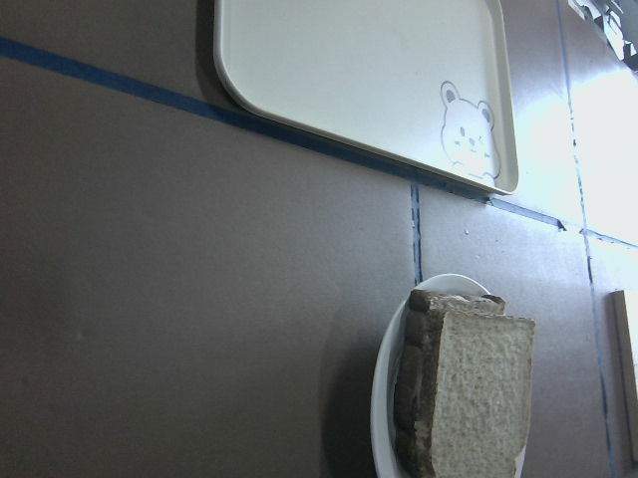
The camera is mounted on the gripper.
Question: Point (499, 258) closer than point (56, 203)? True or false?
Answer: false

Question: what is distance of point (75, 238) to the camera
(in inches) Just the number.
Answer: 8.9

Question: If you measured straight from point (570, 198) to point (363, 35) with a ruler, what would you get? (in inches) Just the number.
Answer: 16.3

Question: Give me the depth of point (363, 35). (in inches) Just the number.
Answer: 15.5

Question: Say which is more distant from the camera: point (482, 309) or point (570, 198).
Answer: point (570, 198)

